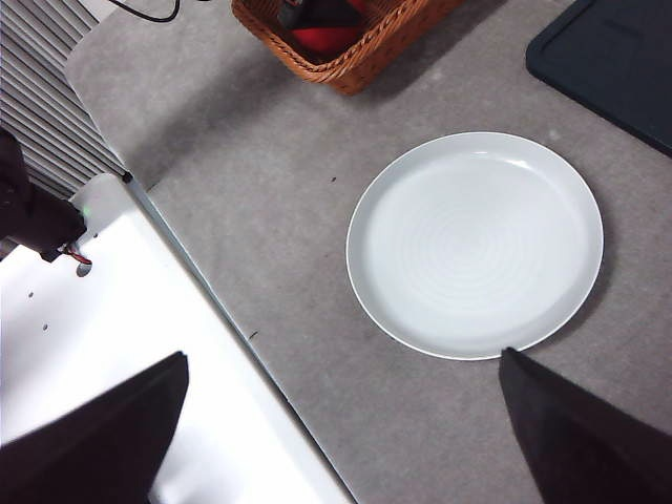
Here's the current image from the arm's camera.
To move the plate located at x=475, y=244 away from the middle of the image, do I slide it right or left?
Right
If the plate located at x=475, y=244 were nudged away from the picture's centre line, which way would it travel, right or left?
Right
